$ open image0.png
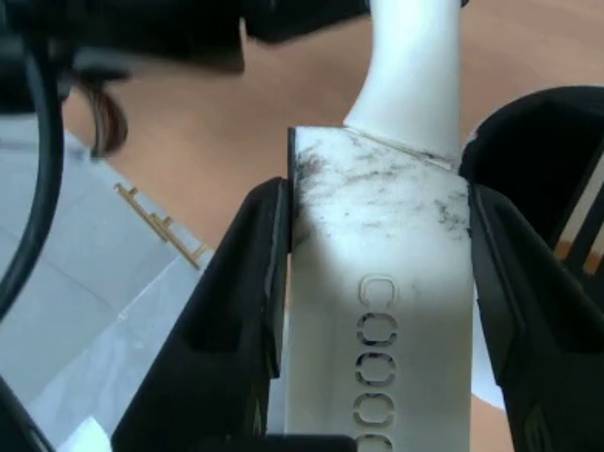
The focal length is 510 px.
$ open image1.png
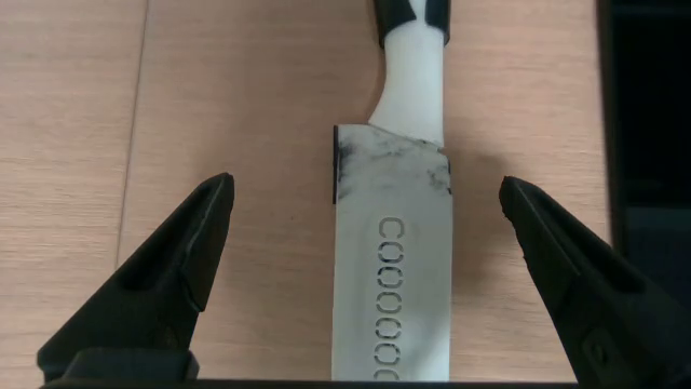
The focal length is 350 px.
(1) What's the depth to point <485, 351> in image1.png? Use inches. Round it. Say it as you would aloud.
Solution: Six inches
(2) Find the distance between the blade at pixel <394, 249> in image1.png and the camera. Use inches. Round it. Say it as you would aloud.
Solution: Five inches
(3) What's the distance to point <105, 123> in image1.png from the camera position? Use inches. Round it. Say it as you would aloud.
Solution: Six inches
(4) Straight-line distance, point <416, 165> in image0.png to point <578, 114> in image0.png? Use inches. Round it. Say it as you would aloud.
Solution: Eight inches
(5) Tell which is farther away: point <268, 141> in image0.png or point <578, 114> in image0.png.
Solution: Point <268, 141> in image0.png
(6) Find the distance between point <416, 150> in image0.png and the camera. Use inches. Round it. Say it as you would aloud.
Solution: Five inches
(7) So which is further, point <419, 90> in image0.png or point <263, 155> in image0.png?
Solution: Point <263, 155> in image0.png
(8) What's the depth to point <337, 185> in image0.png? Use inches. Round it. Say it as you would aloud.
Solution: Five inches
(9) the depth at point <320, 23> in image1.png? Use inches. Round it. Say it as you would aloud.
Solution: Seven inches
